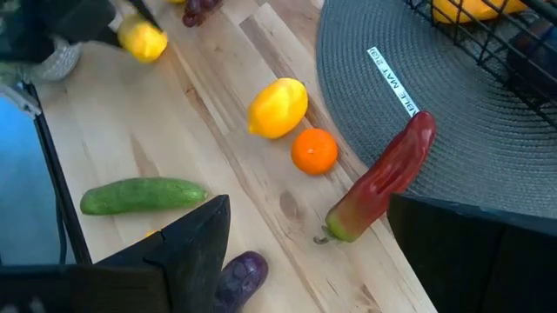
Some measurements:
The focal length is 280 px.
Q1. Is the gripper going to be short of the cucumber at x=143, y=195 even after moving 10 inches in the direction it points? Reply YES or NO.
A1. NO.

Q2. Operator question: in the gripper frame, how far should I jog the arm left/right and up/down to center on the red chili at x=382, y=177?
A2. 2.8 inches right, 1.7 inches down.

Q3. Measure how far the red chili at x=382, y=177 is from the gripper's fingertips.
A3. 5.8 inches.

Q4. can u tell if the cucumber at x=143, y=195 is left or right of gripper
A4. Left.

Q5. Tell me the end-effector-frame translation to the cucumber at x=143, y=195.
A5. 6.3 inches left, 3.4 inches down, 6.7 inches forward.

